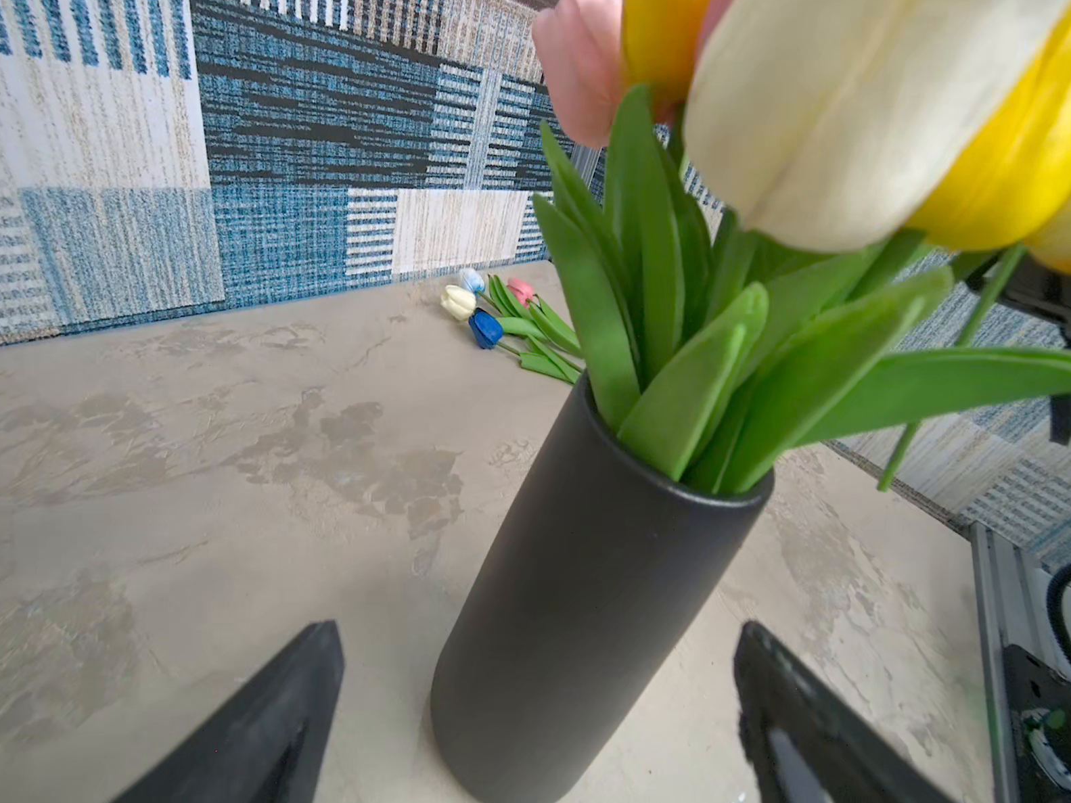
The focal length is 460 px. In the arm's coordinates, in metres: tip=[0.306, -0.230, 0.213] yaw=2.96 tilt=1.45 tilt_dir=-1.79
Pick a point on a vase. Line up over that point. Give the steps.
Vase: at (584, 613)
Spot straight below the gripper: below the picture
Offset right in the picture ≈ 0.029 m
Offset up in the picture ≈ 0.036 m
Picture right, in the arm's axes = (cos(yaw), sin(yaw)) = (cos(2.96), sin(2.96)) = (-0.984, 0.181)
Picture up, in the arm's axes = (-sin(yaw), cos(yaw)) = (-0.181, -0.984)
Move = offset right × picture right + offset up × picture up = 0.029 × (-0.984, 0.181) + 0.036 × (-0.181, -0.984) = (-0.035, -0.030) m
Goal = tip + move = (0.306, -0.230) + (-0.035, -0.030) = (0.271, -0.260) m
Distance to move = √((-0.035)² + (-0.030)²) = 0.046 m
Lined up to begin with (within 0.02 m)? 0.046 ≥ 0.02, so no
